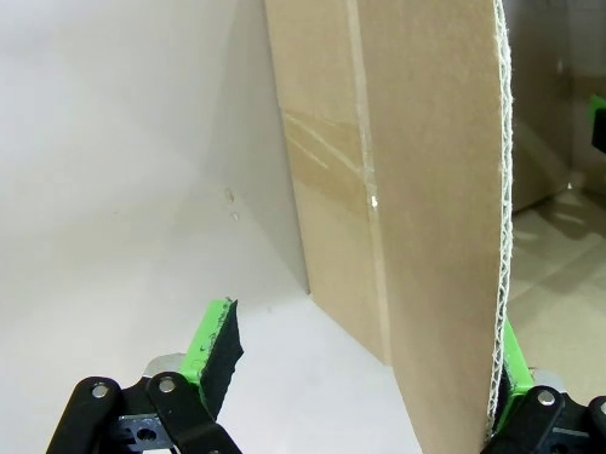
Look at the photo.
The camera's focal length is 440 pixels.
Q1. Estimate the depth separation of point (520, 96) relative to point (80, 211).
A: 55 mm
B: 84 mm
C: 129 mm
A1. C

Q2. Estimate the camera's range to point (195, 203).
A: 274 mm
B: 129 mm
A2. A

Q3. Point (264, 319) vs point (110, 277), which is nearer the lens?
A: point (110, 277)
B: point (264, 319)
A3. A

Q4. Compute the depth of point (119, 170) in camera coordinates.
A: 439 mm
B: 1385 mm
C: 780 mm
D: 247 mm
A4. D

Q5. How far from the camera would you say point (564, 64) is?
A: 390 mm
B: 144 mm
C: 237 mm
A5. A

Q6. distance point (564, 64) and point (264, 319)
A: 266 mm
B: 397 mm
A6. B

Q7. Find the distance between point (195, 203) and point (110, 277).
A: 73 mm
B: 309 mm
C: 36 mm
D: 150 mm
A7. A

